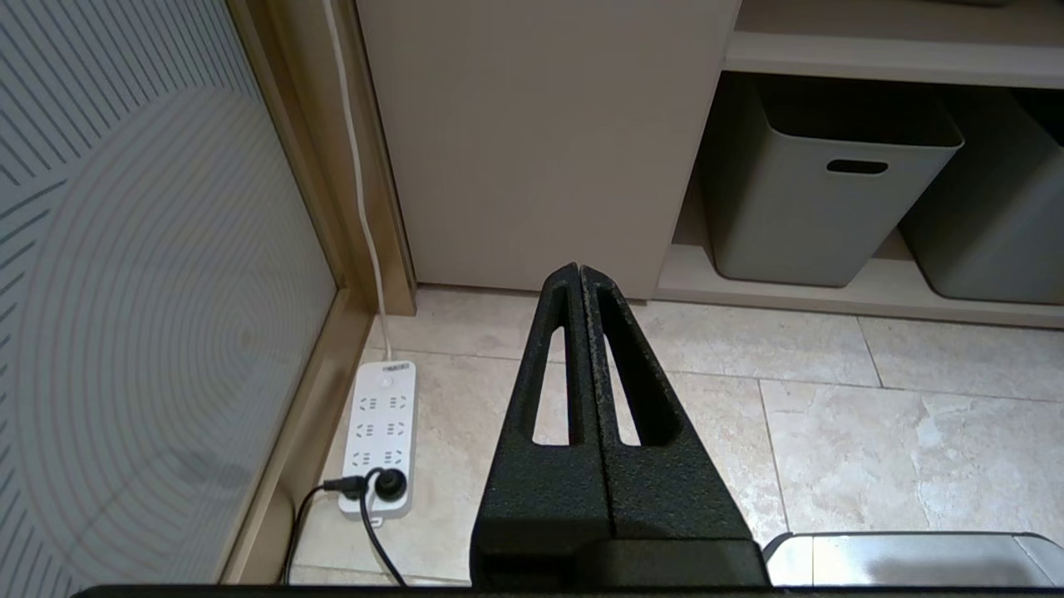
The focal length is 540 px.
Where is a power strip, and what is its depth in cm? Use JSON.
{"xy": [382, 397], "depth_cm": 78.0}
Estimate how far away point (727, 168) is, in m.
0.87
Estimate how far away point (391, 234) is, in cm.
77.0
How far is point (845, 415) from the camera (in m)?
0.81
